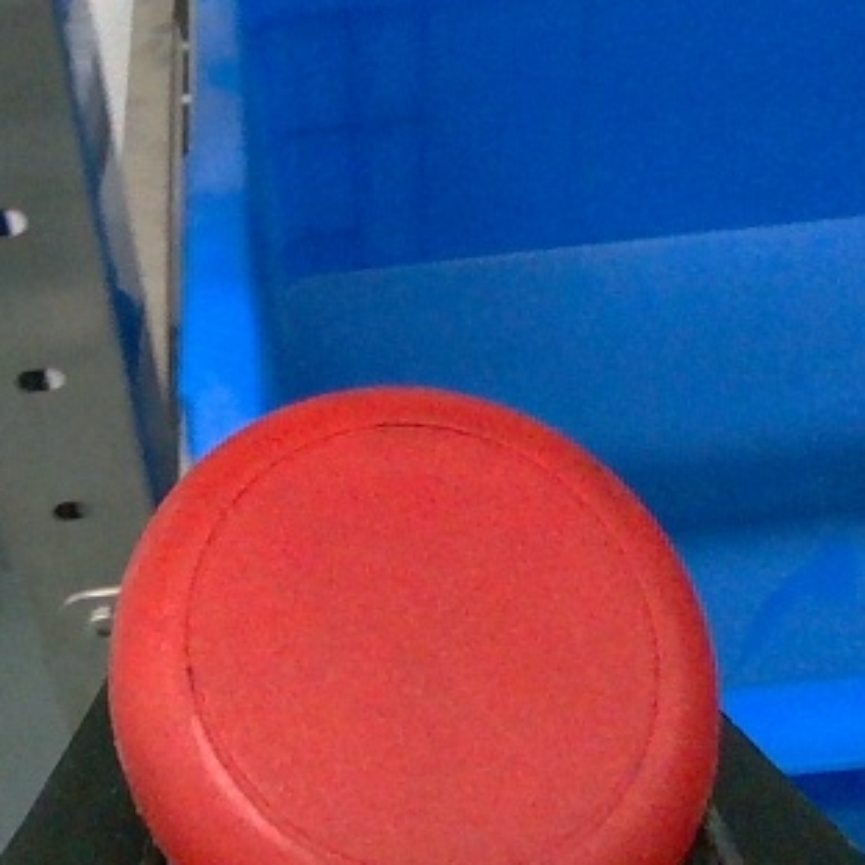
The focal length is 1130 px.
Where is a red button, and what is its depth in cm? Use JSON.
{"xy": [417, 675], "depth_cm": 6.3}
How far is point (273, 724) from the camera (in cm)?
6.1
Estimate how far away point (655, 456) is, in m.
0.422
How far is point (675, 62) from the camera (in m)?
0.443
